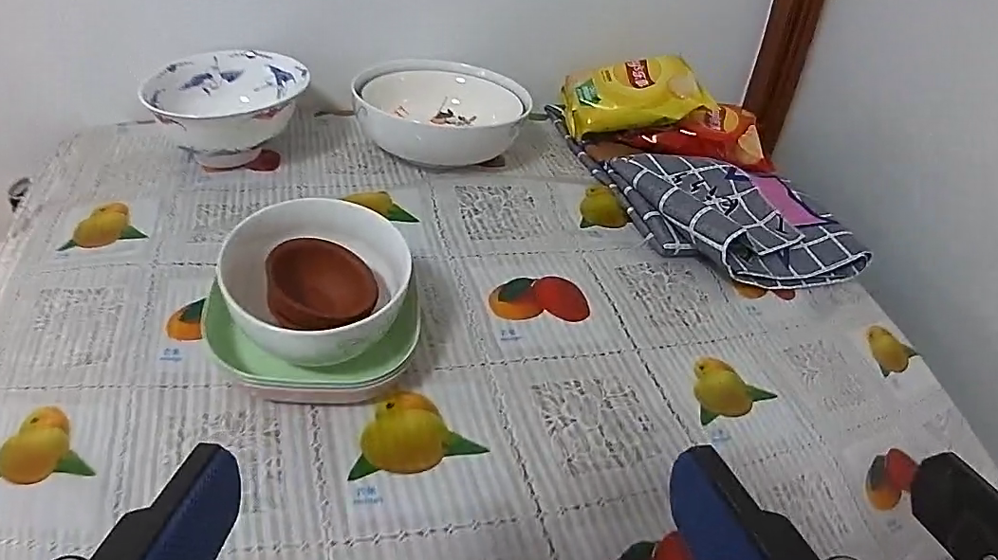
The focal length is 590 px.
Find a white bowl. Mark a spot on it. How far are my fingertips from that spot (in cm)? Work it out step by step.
Where the fingertips would meet: at (454, 444), depth: about 13.1 cm
White bowl: at (341, 221), depth: about 39.8 cm
Forward = object depth - fingertip depth = 39.8 - 13.1 = 26.7 cm
Right of the fingertips: about -7.9 cm
Down from the fingertips: about -8.4 cm
Distance = sqrt(forward^2 + right^2 + down^2) = sqrt(26.7^2 + (-7.9)^2 + (-8.4)^2) = 29.1 cm
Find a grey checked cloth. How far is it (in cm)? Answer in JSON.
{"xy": [714, 221], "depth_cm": 48.8}
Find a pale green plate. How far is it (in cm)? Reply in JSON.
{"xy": [230, 345], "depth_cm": 37.0}
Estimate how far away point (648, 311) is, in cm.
48.0
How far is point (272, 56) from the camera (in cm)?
60.3
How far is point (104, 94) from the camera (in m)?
0.592
